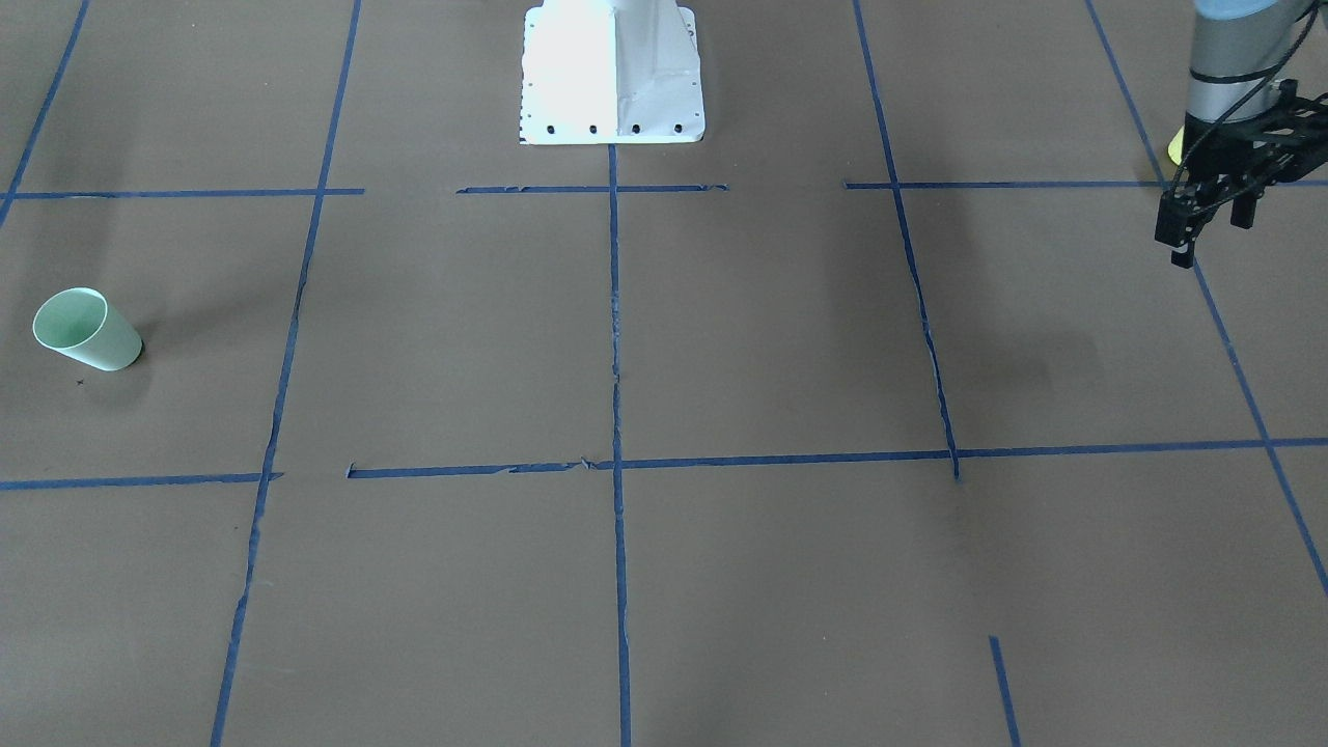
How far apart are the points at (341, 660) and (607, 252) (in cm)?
56.8
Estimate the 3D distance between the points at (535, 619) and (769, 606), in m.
0.25
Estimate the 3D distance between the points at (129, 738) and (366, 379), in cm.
42.1
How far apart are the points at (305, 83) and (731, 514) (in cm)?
87.8
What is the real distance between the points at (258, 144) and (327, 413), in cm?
43.5
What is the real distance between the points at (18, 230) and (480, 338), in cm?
62.1
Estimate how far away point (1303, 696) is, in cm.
76.1
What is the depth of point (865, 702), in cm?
74.6
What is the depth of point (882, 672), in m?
0.75
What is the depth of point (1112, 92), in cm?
112.4
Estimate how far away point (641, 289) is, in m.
0.94
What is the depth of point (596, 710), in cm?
72.8
